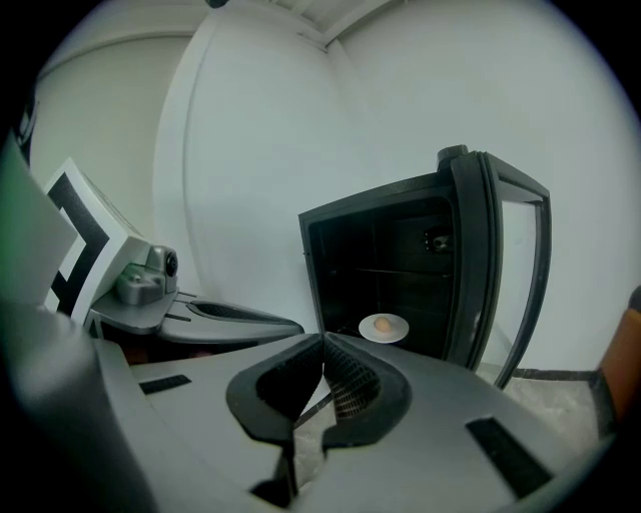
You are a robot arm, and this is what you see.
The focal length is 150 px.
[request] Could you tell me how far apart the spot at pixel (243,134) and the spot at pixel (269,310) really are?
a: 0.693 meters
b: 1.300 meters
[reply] a
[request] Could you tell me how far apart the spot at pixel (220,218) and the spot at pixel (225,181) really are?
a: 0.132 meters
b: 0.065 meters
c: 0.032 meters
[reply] a
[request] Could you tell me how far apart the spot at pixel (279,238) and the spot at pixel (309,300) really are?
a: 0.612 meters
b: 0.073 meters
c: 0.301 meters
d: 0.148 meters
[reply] c
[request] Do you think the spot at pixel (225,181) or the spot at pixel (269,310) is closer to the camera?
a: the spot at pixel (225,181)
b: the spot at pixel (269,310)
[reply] a
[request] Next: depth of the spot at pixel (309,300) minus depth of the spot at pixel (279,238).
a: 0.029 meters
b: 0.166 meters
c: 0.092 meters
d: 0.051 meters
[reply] c
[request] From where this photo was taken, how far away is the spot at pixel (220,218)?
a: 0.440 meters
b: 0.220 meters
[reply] a
